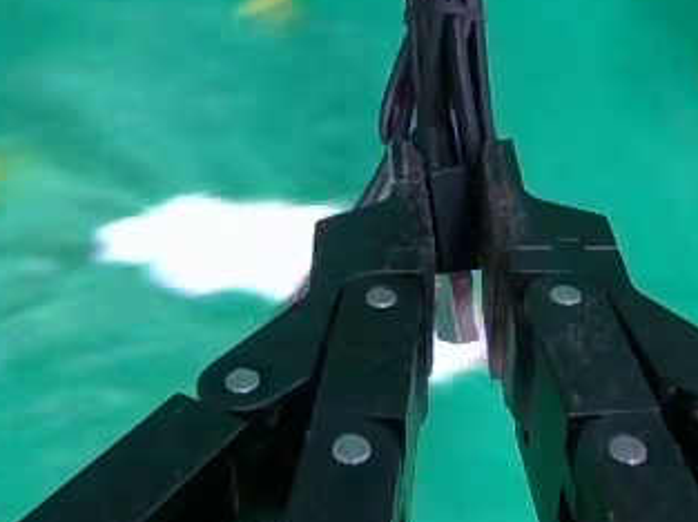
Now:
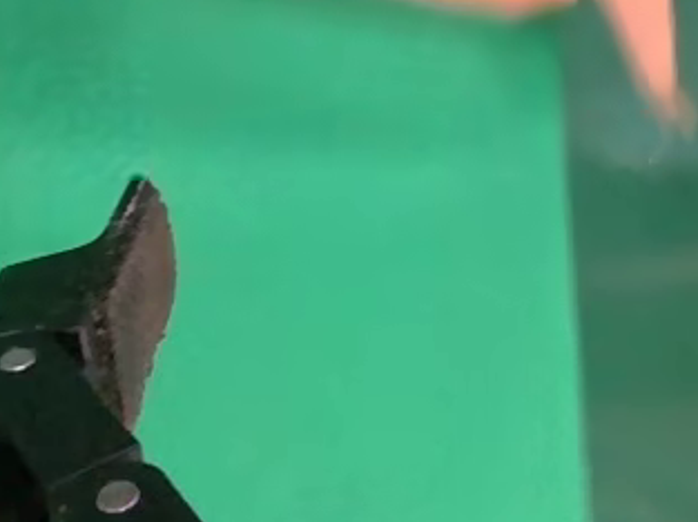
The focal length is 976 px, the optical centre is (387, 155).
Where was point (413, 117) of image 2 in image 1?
out of view
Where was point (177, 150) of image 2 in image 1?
out of view
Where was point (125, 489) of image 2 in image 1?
on the gripper
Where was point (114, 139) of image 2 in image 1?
hidden
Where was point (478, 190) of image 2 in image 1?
out of view
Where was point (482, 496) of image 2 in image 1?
out of view
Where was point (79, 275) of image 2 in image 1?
on the gripper
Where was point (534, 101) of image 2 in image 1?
out of view
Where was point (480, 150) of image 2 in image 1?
out of view
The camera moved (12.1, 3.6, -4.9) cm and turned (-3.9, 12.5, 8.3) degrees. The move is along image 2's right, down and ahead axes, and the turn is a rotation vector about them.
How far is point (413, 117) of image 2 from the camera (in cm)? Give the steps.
Match in image 1: out of view, so can't triangulate
Estimated depth ≈ 42.7 cm
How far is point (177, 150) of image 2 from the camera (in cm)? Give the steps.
Match in image 1: out of view, so can't triangulate
Estimated depth ≈ 36.6 cm
